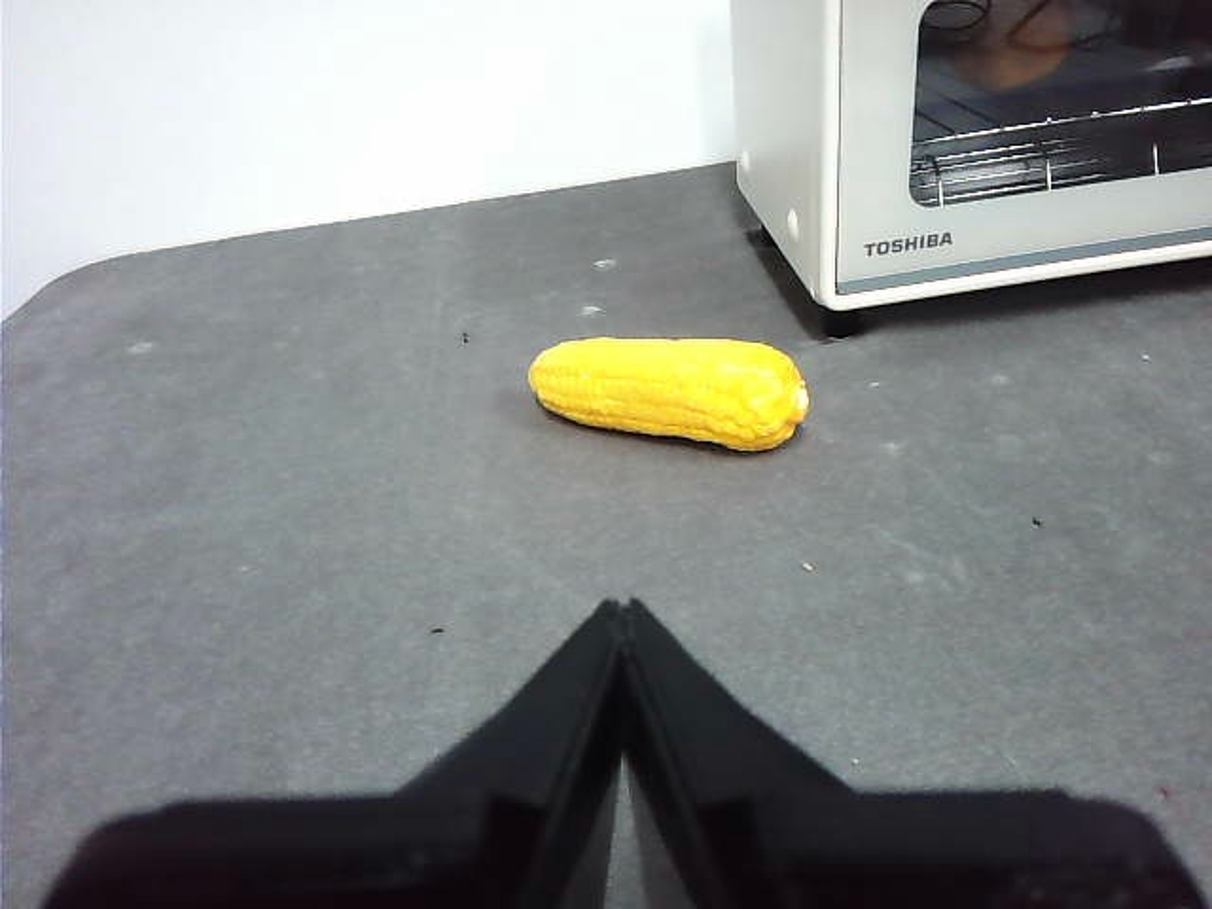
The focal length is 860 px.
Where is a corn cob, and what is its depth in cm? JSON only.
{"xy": [669, 391], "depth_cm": 35.9}
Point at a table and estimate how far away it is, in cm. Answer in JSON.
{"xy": [283, 495], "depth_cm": 38.3}
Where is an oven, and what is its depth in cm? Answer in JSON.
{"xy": [985, 142], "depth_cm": 37.6}
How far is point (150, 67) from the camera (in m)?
0.652
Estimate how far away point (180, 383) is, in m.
0.495
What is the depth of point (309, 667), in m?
0.292
